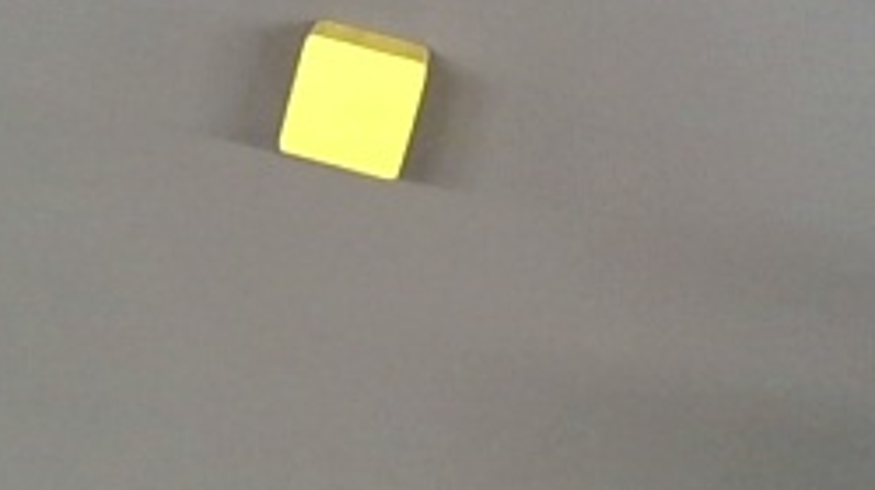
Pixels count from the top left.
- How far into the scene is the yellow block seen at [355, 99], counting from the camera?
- Close to 21.2 in.
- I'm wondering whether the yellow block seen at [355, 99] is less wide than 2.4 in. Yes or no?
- yes
